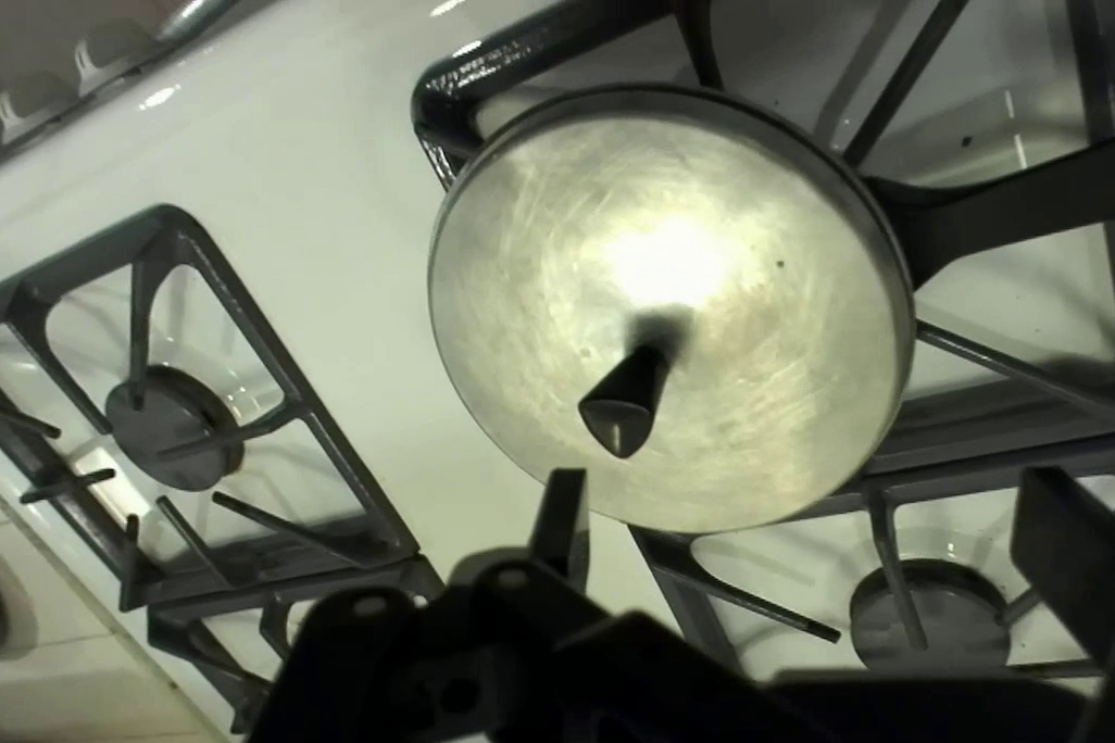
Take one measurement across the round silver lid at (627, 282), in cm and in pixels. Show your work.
Actual size ≈ 15.1 cm
Edges: (454, 185), (885, 428)
Size in the image = √((885 − 454)² + (428 − 185)²) = 495 px
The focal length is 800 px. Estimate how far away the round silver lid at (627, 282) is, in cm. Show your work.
Distance from the camera = focal length × actual size ÷ size in the image = 800 × 15.1 ÷ 495 = 24.4 cm
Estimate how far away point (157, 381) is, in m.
0.466
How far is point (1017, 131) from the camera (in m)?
0.295
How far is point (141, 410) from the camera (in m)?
0.471
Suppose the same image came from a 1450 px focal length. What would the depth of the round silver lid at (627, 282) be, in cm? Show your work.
Distance from the camera = focal length × actual size ÷ size in the image = 1450 × 15.1 ÷ 495 = 44.2 cm
